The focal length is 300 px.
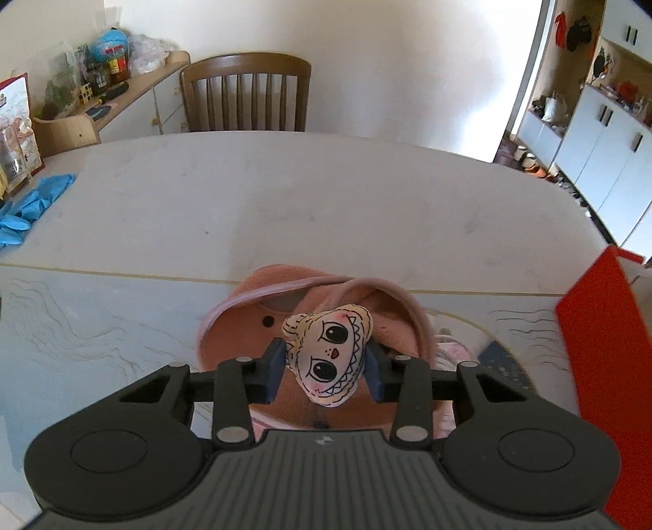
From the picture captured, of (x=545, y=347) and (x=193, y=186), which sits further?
(x=193, y=186)

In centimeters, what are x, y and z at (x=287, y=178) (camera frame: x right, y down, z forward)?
(-4.5, -11.9, 37.9)

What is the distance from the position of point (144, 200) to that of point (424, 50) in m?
1.03

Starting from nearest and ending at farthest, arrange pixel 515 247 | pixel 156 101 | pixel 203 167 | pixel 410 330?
pixel 410 330 → pixel 515 247 → pixel 203 167 → pixel 156 101

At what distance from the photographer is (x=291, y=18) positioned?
2.478 feet

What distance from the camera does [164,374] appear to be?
0.08 m

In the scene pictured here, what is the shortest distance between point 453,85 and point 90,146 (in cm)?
116.9

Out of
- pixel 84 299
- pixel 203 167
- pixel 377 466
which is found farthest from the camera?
pixel 203 167

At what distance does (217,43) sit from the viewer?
81.0 cm

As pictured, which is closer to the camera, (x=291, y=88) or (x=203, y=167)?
(x=203, y=167)

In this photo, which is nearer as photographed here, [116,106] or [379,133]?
[116,106]

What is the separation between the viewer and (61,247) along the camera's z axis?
285mm

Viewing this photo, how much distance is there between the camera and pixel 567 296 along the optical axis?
0.829 ft

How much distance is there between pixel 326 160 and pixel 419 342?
1.010 ft

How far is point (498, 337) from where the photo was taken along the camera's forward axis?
0.829ft

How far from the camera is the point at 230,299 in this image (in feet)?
0.70

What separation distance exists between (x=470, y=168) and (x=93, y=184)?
612mm

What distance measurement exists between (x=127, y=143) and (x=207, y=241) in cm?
34.7

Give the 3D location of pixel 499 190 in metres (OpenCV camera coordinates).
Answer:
(0.280, -0.129, 0.414)

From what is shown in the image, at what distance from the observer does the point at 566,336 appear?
244 millimetres

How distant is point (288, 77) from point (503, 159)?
2115mm

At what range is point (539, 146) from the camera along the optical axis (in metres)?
2.06

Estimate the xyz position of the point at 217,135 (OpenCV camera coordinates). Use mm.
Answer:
(-174, -224, 450)
